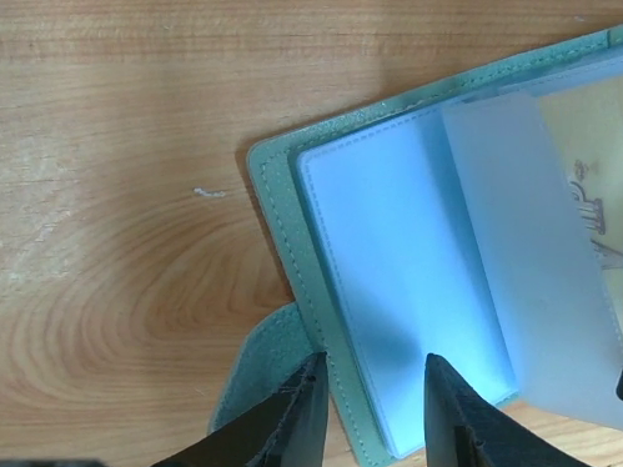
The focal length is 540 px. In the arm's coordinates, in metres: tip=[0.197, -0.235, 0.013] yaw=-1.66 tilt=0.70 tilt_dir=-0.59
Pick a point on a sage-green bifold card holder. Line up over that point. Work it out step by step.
Sage-green bifold card holder: pixel (418, 280)
Where the gripper would land: (368, 358)
Error right in the picture: about 0.014 m
Error up in the picture: about 0.022 m
Picture right, in the arm's axes = (cos(yaw), sin(yaw)) = (cos(-1.66), sin(-1.66)) = (-0.089, -0.996)
Picture up, in the arm's axes = (-sin(yaw), cos(yaw)) = (0.996, -0.089)
Move = error right * picture right + error up * picture up = 0.014 * (-0.089, -0.996) + 0.022 * (0.996, -0.089) = (0.021, -0.016) m
Target = tip + move = (0.197, -0.235) + (0.021, -0.016) = (0.218, -0.251) m
Length of the move = sqrt(0.021^2 + (-0.016)^2) = 0.026 m
Already lined up (within 0.02 m)? 0.026 >= 0.02, so no
